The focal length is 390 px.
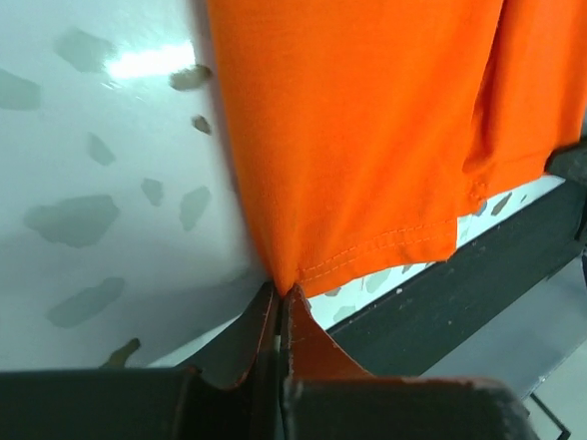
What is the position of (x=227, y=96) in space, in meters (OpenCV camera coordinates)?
(-0.017, -0.032, 0.101)

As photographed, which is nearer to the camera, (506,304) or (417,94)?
(417,94)

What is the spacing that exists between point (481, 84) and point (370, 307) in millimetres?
117

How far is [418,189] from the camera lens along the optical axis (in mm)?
167

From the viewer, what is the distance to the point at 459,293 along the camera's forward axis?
258mm

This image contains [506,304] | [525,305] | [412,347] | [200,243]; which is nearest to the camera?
[200,243]

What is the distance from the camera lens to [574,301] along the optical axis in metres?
0.50

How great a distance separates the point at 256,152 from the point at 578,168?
0.21 meters

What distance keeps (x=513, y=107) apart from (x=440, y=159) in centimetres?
4.2

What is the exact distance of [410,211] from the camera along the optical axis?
17.2 cm

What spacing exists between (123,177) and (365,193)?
0.09 meters

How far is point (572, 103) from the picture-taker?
0.20 meters

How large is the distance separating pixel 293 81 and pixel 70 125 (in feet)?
0.18

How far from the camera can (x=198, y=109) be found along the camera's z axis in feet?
0.33

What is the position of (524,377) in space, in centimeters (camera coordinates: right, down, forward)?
(34.8, 23.7, 56.6)

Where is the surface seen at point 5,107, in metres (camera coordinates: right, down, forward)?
(-0.057, -0.022, 0.078)

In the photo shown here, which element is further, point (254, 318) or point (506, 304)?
point (506, 304)

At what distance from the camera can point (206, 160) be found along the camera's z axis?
10.9 centimetres

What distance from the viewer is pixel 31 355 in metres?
0.11

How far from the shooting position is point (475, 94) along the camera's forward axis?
0.495 feet

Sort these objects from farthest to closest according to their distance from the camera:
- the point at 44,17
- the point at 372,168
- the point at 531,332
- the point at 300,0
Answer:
the point at 531,332, the point at 372,168, the point at 300,0, the point at 44,17

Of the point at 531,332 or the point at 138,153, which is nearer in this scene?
the point at 138,153

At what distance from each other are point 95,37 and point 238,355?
72 millimetres
